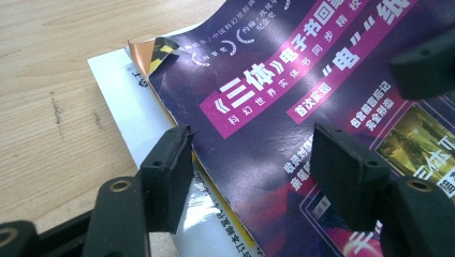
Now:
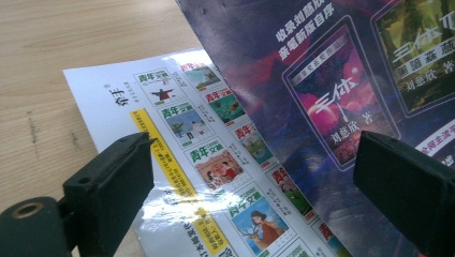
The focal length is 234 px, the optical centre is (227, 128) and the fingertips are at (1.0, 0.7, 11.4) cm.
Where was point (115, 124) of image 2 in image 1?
[139, 109]
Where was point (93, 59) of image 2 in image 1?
[113, 34]
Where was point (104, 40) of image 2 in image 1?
[123, 15]
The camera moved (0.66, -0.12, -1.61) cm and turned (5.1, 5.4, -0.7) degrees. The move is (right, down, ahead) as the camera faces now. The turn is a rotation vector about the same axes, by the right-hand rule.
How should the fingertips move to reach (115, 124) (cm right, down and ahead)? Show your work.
In image 1: (139, 109)
Lens distortion: small
Corrected for the turn = (139, 109) rotated by (-5.1, -5.4, 0.7) degrees = (113, 128)
Parallax in y = 128 − 124 = 4 px, too small to triangulate
Estimated depth ≈ 13.5 cm
Right of the camera = (x − centre x) × depth / focal length = (115 − 227) × 13.5 / 234 = -6.5 cm
Down from the camera = (y − centre y) × depth / focal length = (124 − 128) × 13.5 / 234 = -0.2 cm
From the fingertips = (right, down, depth) − fingertips = (-6.5, -0.2, 13.5) − (1.0, 0.7, 11.4) = (-7.5, -0.9, 2.1) cm
Between the fingers? no
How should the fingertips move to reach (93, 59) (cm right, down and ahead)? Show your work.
In image 1: (113, 34)
Lens distortion: small
Corrected for the turn = (113, 34) rotated by (-5.1, -5.4, 0.7) degrees = (90, 52)
Parallax in y = 52 − 59 = -7 px, too small to triangulate
Estimated depth ≈ 20.2 cm
Right of the camera ≈ -11.7 cm
Down from the camera ≈ -6.1 cm
From the fingertips = (right, down, depth) − fingertips = (-11.7, -6.1, 20.2) − (1.0, 0.7, 11.4) = (-12.7, -6.8, 8.8) cm
Between the fingers? no
